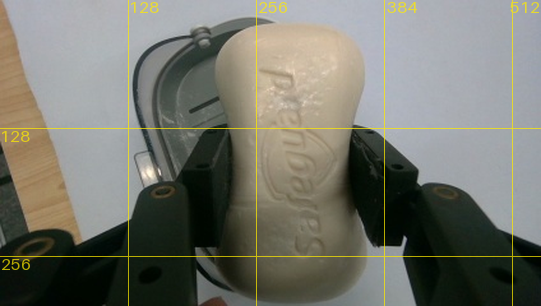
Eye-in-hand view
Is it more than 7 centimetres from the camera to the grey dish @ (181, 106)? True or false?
true

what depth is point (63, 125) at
17.5 centimetres

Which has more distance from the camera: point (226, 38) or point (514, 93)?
point (514, 93)

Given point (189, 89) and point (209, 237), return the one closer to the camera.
point (209, 237)

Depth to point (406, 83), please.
18.7 centimetres

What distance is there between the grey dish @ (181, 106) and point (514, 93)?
22.1 centimetres

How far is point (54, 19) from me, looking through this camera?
18.0 centimetres

